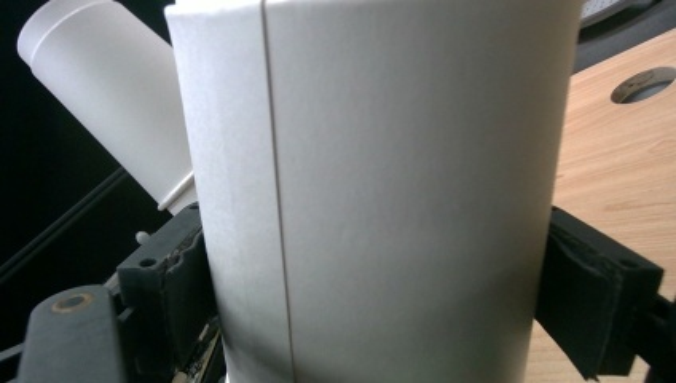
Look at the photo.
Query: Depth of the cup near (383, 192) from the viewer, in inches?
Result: 2.1 inches
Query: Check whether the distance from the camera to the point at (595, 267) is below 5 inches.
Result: Yes
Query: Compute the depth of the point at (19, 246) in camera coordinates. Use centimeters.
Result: 101.2 centimeters
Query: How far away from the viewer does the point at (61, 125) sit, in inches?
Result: 44.0 inches
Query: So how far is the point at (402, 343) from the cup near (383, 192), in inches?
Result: 1.1 inches
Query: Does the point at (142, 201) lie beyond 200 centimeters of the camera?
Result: No
